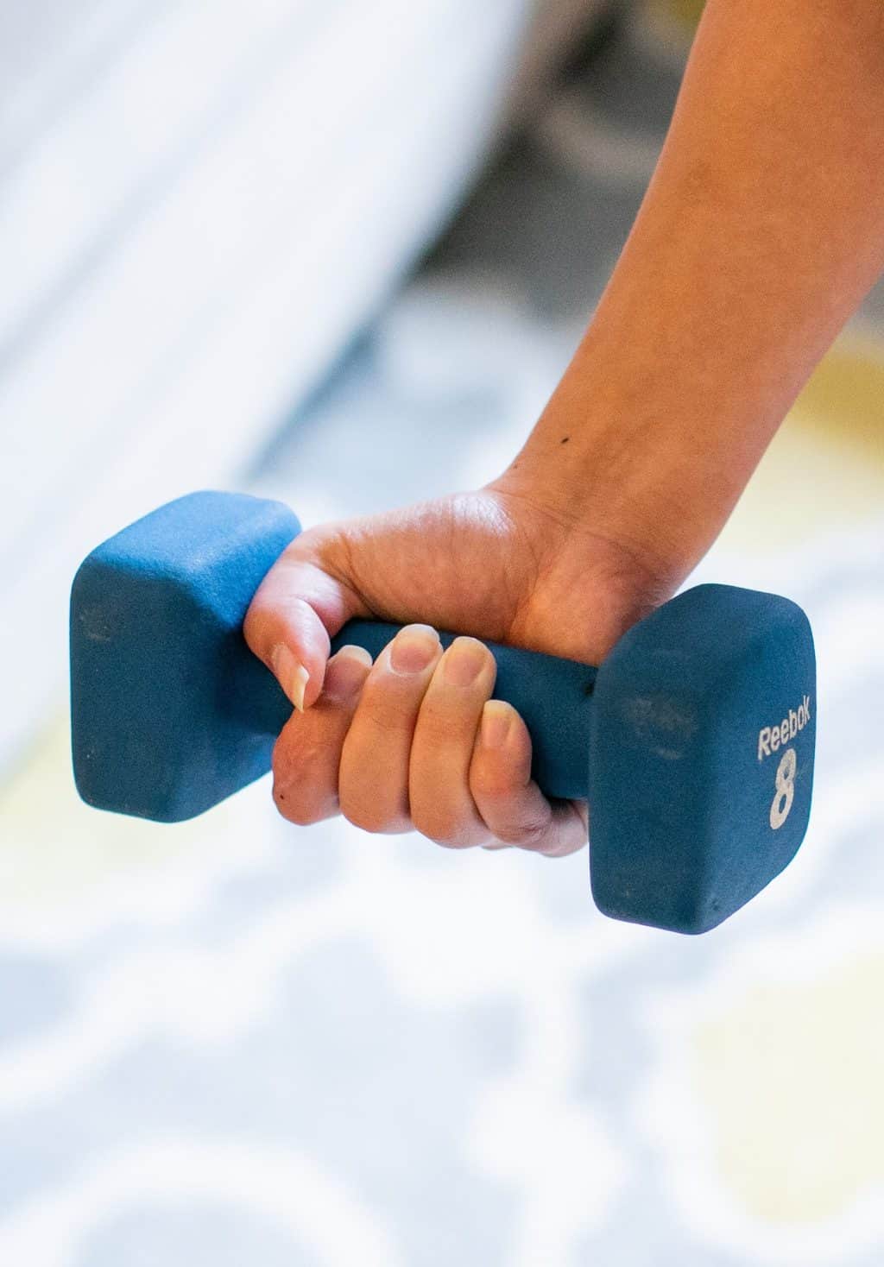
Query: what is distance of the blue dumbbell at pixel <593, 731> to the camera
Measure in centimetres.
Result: 65.1
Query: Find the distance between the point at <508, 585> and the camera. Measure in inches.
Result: 29.6
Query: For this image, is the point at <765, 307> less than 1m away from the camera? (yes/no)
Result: yes
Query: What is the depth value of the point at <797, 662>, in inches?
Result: 26.3
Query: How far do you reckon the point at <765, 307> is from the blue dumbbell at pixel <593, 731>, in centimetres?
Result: 14.4
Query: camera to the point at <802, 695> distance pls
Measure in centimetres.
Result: 67.5
